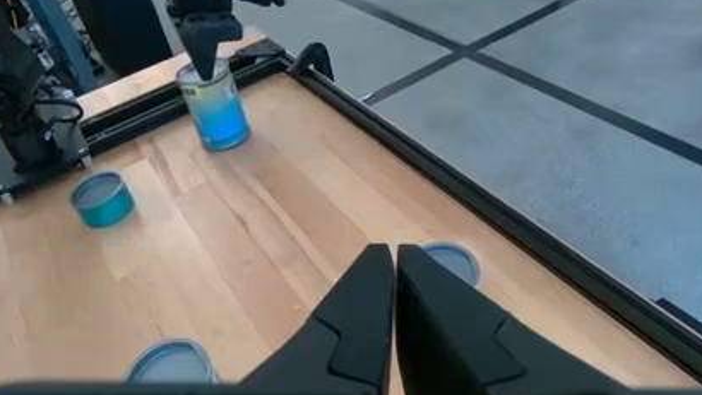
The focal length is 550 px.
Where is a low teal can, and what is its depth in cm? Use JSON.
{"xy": [101, 199], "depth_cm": 64.4}
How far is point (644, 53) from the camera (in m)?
2.314
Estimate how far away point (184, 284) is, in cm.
55.4
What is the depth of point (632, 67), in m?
2.253
